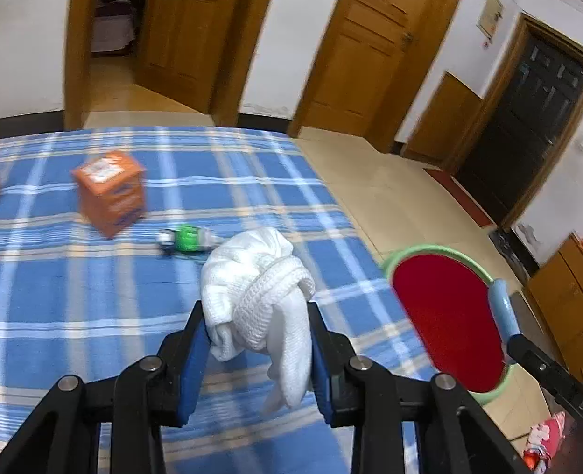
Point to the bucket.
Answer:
(446,324)

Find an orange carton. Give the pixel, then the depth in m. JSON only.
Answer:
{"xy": [112, 191], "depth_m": 0.174}

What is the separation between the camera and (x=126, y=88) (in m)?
1.674

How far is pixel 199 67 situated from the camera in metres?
1.492

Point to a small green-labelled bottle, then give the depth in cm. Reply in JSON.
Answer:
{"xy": [186, 241], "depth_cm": 20.7}

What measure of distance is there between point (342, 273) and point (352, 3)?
1915 mm

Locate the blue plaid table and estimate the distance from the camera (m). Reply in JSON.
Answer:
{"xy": [30, 324], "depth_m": 0.124}

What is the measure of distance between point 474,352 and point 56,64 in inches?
70.07

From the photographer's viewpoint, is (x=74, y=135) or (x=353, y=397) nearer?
(x=353, y=397)

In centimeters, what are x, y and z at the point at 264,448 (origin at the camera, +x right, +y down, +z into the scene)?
(-1.2, 12.7, 13.8)

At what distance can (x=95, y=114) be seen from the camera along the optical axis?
1.322 metres

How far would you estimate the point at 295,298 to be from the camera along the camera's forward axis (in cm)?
9.5

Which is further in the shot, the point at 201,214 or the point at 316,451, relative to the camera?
the point at 201,214

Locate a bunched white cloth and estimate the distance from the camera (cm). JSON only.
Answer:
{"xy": [259, 286], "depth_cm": 9.7}

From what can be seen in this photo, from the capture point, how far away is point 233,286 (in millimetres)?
106

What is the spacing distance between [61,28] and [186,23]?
83.6 cm

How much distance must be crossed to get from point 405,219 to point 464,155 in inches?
65.45

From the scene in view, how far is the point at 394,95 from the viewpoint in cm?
199.5

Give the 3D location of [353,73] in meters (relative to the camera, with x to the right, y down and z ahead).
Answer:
(0.474, -1.174, 1.802)

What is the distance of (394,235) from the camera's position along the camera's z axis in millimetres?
1412

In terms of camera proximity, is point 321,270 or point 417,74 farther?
point 417,74

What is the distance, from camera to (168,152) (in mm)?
301
